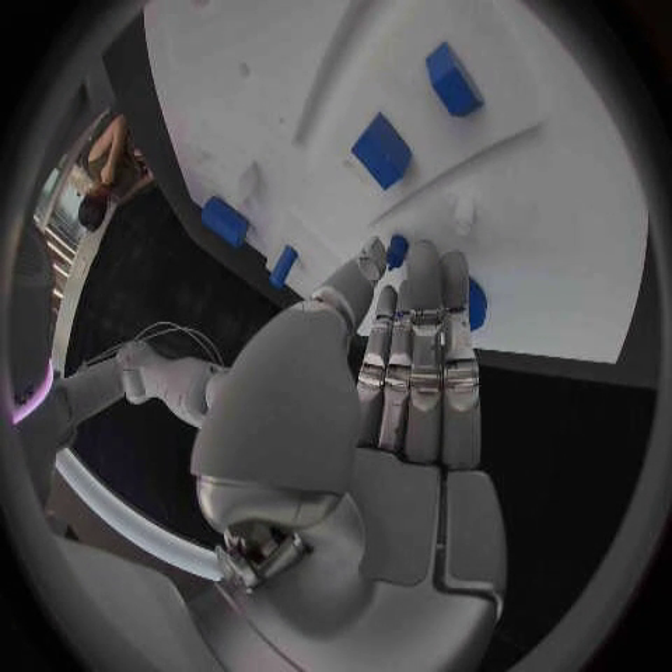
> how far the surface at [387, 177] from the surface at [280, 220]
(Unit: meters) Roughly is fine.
approximately 0.13 m
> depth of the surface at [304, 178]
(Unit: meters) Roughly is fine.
approximately 0.12 m
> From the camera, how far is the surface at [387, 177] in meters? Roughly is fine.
approximately 0.07 m
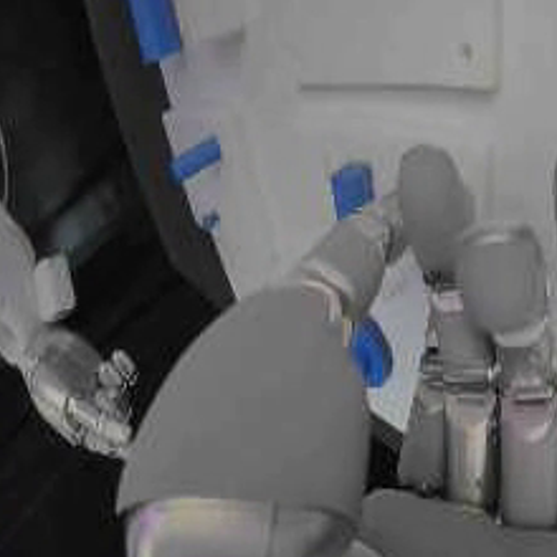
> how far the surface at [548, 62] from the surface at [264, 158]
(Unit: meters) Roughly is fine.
approximately 0.18 m
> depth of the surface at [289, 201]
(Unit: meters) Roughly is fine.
approximately 0.23 m
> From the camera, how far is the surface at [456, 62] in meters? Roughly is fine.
approximately 0.10 m
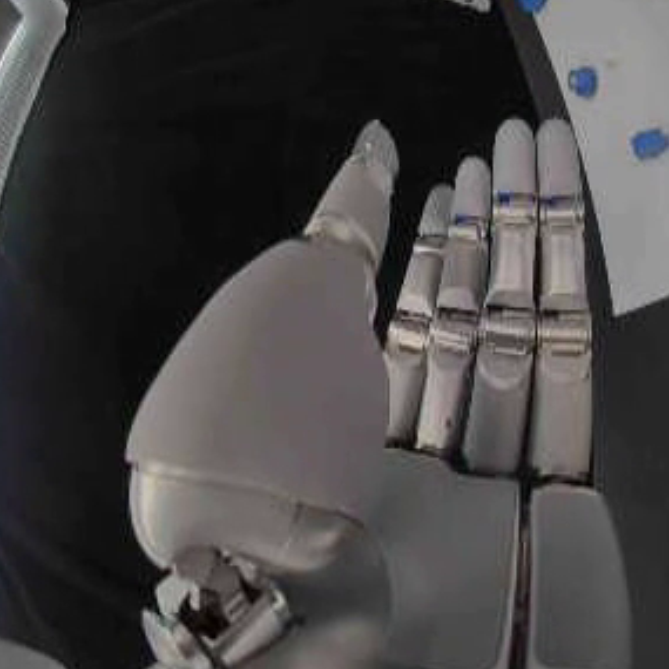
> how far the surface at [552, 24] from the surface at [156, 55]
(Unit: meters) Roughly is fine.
approximately 1.17 m
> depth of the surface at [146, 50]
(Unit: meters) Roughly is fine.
approximately 0.83 m
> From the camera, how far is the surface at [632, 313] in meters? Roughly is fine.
approximately 0.18 m
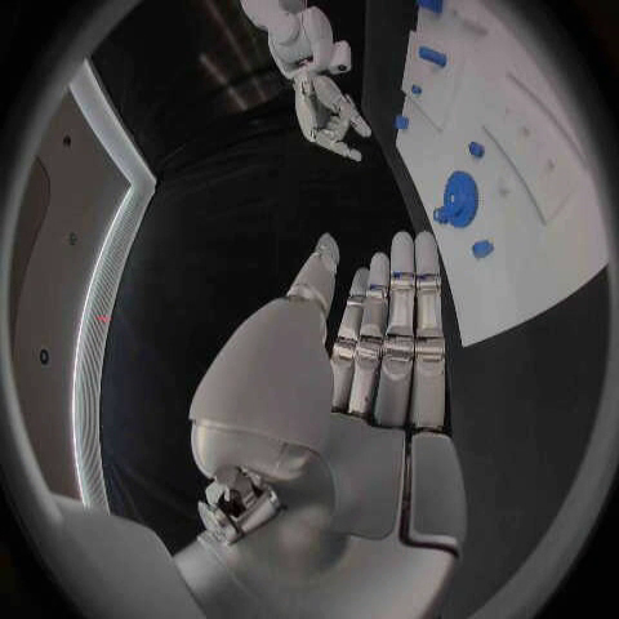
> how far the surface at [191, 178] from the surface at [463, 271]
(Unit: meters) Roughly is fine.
approximately 1.69 m
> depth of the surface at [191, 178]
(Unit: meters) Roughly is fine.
approximately 1.06 m
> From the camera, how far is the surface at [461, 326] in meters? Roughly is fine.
approximately 0.19 m
